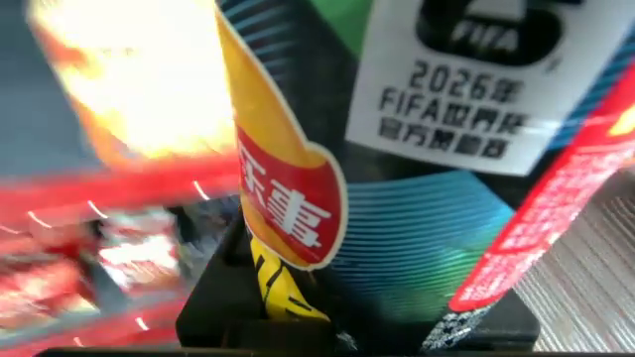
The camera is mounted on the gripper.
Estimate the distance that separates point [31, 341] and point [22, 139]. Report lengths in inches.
That's roughly 17.2 in.
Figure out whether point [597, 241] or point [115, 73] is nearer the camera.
Point [115, 73] is nearer.
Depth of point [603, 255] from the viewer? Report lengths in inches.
20.0 in, roughly.
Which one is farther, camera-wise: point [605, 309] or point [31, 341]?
Point [31, 341] is further away.
